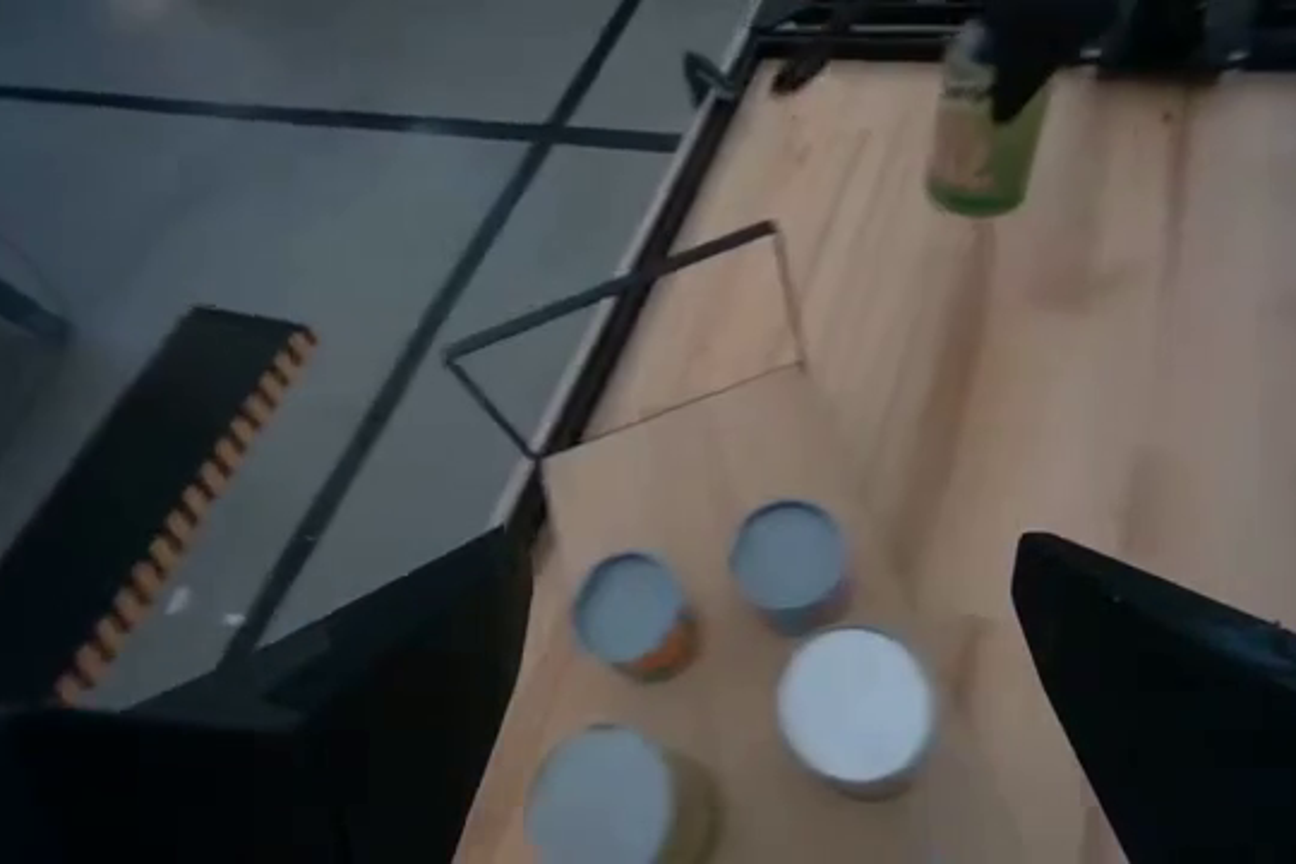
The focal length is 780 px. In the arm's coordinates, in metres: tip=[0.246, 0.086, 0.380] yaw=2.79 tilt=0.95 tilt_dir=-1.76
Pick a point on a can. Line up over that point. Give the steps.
Can: at (788, 550)
Spot straight below the gripper: (897, 858)
Gap right in the picture: about -0.038 m
Gap up in the picture: about 0.142 m
Picture right, in the arm's axes = (cos(yaw), sin(yaw)) = (cos(2.79), sin(2.79)) = (-0.939, 0.344)
Picture up, in the arm's axes = (-sin(yaw), cos(yaw)) = (-0.344, -0.939)
Move = gap right * picture right + gap up * picture up = -0.038 * (-0.939, 0.344) + 0.142 * (-0.344, -0.939) = (-0.013, -0.146) m
Target = tip + move = (0.246, 0.086) + (-0.013, -0.146) = (0.233, -0.060) m
Distance to move = sqrt((-0.013)^2 + (-0.146)^2) = 0.147 m
Lined up already (within 0.02 m)? 0.147 >= 0.02, so no
